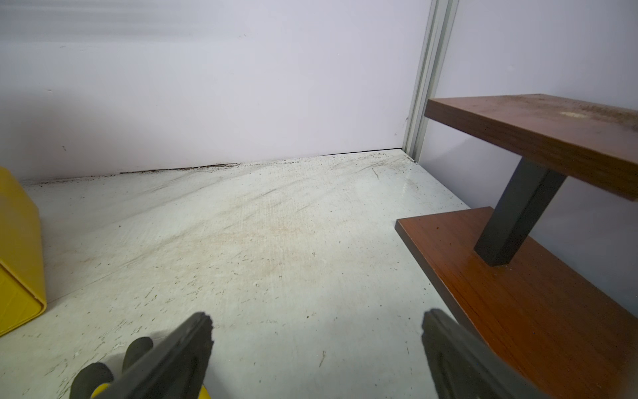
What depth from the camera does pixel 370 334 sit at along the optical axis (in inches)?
7.93

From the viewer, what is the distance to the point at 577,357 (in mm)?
172

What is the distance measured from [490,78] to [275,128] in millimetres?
357

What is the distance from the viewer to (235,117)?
0.41 metres

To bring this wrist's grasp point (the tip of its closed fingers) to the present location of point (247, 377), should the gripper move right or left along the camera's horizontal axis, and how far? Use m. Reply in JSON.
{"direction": "left", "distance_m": 0.054}

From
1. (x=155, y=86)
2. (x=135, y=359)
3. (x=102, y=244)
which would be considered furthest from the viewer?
(x=155, y=86)

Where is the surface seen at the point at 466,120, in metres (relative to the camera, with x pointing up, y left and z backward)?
(0.059, -0.129, -0.191)

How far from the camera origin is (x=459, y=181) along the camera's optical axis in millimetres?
400

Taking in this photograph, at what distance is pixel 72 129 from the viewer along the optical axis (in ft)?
1.21

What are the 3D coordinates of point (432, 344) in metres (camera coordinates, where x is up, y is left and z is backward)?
(-0.056, -0.047, -0.089)

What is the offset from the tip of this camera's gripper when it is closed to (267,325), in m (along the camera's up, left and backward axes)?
(-0.062, 0.045, -0.113)

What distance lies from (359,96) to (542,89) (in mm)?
266

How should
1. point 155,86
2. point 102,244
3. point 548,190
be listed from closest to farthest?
point 548,190, point 102,244, point 155,86

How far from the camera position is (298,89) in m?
0.41

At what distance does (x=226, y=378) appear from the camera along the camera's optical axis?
175 millimetres

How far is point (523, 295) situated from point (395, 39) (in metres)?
0.41

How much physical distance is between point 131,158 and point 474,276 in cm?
55.3

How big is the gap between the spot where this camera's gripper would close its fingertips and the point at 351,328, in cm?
13.3

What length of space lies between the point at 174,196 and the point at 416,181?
42.2 cm

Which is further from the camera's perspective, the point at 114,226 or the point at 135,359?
the point at 114,226

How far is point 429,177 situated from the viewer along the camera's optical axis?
42.4cm

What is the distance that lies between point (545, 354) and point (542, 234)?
6.15 inches

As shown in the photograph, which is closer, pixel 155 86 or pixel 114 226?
pixel 114 226

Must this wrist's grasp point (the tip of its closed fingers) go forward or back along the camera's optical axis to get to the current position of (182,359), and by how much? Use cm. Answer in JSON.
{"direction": "back", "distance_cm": 1.9}

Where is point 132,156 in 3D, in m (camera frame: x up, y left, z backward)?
(0.065, 0.336, -0.411)

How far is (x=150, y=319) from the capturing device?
21.1 centimetres

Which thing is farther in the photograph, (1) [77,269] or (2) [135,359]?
(1) [77,269]
